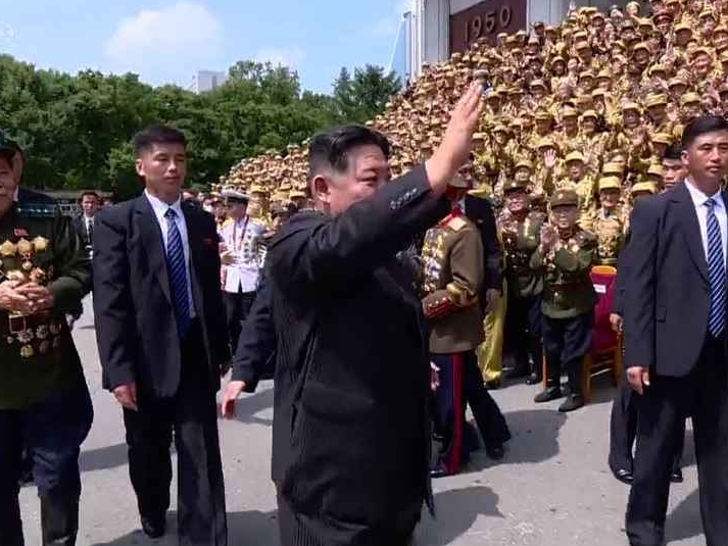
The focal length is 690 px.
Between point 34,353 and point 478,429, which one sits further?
point 478,429

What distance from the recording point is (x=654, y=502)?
3.29m

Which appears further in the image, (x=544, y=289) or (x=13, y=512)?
(x=544, y=289)

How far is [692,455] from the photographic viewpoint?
4600mm

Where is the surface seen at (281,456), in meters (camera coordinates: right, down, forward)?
(-0.23, 0.52, 2.00)

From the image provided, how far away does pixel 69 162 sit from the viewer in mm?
38817

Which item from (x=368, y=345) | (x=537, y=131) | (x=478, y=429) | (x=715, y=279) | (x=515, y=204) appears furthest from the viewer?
(x=537, y=131)

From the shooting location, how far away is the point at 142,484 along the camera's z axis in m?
3.77

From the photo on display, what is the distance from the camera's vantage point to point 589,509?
3.91 meters

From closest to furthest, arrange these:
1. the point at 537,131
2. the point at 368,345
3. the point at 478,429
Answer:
the point at 368,345, the point at 478,429, the point at 537,131

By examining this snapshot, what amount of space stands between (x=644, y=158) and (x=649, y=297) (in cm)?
511

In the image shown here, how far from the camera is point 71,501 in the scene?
3405mm

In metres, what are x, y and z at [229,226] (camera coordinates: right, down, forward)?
(-1.48, -0.52, 7.82)

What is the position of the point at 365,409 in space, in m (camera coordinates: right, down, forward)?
(0.00, 0.37, 1.87)

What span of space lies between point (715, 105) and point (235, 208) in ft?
18.0

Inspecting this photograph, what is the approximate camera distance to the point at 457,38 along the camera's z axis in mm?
22823

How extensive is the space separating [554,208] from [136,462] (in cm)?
378

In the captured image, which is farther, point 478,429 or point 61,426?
point 478,429

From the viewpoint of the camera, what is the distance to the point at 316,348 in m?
1.90

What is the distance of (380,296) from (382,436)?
381 millimetres

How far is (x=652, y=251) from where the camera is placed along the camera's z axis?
3237 millimetres

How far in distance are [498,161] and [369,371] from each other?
8.89 meters

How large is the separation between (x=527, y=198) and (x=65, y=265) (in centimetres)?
473
